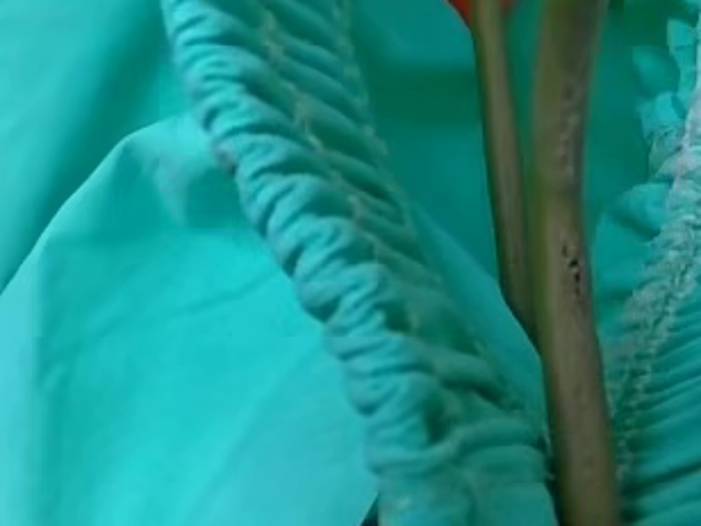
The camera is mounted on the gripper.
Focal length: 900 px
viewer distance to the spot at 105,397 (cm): 12.2
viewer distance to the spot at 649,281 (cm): 9.6
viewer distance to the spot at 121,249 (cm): 12.8
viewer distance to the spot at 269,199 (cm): 6.3
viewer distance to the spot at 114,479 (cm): 11.6
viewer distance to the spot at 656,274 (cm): 9.5
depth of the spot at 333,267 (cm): 6.2
